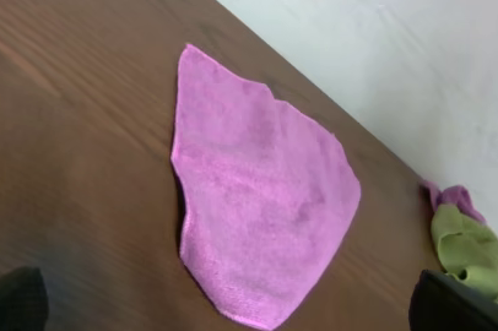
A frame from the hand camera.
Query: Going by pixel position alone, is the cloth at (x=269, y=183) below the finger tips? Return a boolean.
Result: False.
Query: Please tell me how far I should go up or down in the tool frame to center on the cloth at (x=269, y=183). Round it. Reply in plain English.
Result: You'd move 5 in down.
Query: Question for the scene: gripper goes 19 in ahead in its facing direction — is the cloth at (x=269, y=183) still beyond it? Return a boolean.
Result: false
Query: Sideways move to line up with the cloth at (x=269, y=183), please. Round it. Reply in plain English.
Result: Approximately 2 in to the right.
